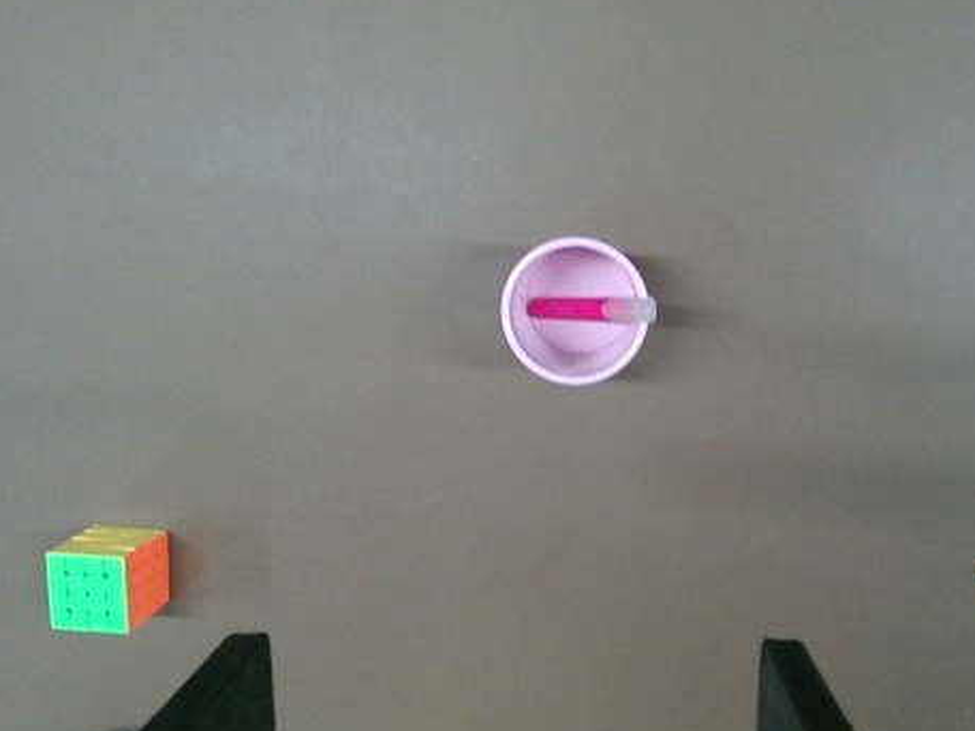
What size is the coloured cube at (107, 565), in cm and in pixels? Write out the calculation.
True size: about 7.9 cm
Edges: (107, 526), (107, 631)
Apparent size = 631 - 526 = 105 px
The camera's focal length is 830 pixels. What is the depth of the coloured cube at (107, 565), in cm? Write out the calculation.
Depth = focal length * true size / apparent size = 830 * 7.9 / 105 = 62.4 cm
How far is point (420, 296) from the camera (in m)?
0.61
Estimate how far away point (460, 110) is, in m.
0.59
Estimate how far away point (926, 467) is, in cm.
61.0
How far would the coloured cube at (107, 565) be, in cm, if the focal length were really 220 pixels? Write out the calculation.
Depth = focal length * true size / apparent size = 220 * 7.9 / 105 = 16.6 cm
